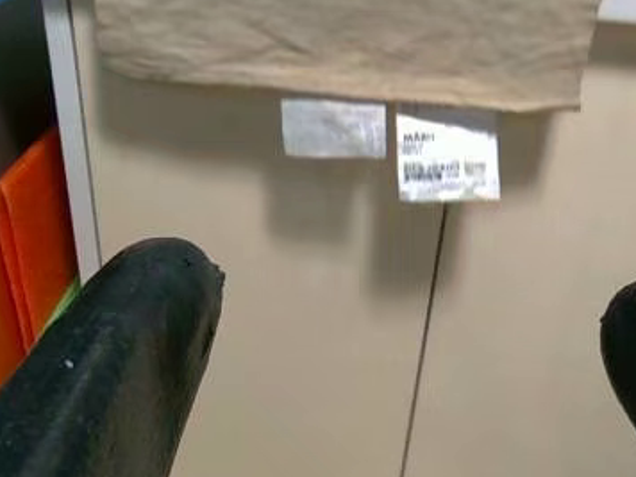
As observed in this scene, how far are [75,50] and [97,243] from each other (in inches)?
5.96

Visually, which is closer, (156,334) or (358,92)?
(156,334)

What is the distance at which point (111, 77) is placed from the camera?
0.505 m

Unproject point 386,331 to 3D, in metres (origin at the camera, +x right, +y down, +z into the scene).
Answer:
(0.058, 0.079, 0.607)

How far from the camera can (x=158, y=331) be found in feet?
0.262

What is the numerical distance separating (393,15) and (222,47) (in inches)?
4.41

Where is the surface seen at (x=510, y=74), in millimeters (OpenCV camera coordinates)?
(125, -108, 463)

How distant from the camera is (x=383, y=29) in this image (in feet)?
1.500

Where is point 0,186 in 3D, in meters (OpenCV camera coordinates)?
(-0.246, -0.040, 0.570)

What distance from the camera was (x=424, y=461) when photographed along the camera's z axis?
683 mm

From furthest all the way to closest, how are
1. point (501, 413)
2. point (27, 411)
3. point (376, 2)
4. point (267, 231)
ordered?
point (501, 413), point (267, 231), point (376, 2), point (27, 411)

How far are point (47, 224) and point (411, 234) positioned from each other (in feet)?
1.010

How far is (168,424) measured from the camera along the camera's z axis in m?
0.085

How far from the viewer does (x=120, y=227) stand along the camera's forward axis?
56.3cm

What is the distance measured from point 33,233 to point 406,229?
0.307 meters

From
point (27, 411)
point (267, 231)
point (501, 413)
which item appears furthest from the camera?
point (501, 413)

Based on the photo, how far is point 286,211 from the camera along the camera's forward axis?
1.809 feet

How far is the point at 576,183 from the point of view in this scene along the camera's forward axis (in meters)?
0.529

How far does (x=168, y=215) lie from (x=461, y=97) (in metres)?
0.238

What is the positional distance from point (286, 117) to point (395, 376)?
26.8 cm

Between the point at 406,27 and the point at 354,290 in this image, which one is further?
the point at 354,290

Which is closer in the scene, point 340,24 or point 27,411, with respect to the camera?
point 27,411

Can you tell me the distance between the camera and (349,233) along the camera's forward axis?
0.560 meters
